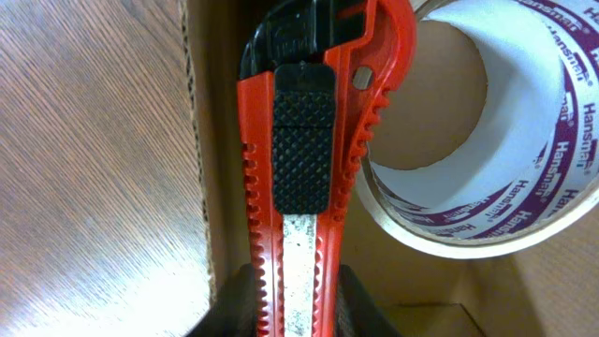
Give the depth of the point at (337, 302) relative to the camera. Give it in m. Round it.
0.08 meters
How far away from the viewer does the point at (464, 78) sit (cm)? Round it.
16 centimeters
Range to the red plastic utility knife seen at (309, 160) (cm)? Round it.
7 centimeters
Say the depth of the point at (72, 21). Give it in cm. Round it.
14 centimeters
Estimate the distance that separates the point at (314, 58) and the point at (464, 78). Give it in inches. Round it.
5 inches
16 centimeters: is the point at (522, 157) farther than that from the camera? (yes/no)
No
